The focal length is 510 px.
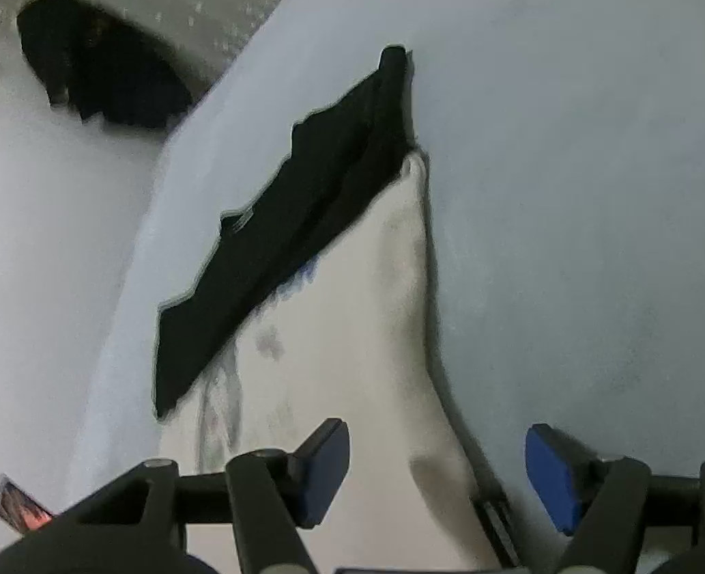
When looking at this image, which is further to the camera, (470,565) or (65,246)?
(65,246)

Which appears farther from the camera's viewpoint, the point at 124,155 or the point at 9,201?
the point at 124,155

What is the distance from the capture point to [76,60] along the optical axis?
83.63 inches

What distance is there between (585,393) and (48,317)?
2255 mm

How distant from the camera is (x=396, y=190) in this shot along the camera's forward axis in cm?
27.7

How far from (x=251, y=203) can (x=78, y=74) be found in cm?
234.2

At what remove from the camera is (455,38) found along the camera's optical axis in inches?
12.40

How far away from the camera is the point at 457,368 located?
195 mm

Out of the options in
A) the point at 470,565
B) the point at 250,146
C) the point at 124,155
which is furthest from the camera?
the point at 124,155

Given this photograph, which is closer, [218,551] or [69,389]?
[218,551]

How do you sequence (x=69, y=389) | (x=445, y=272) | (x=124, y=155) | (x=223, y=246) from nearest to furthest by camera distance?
(x=445, y=272) → (x=223, y=246) → (x=69, y=389) → (x=124, y=155)

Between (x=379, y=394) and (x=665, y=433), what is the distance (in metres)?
0.130

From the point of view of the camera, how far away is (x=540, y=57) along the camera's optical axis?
229 millimetres

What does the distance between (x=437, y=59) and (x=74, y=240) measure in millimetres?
2277

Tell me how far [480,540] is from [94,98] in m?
2.783

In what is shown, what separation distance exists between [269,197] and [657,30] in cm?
35.2

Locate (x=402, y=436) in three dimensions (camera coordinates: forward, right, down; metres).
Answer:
(0.197, 0.019, 0.060)

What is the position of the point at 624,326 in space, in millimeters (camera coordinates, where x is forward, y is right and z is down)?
(140, 83, 12)

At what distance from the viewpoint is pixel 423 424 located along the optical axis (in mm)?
186

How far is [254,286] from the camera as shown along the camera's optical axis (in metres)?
0.388

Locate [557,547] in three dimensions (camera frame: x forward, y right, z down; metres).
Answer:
(0.127, 0.058, 0.077)

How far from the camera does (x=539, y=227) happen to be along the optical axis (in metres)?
0.187

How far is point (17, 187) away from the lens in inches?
79.50
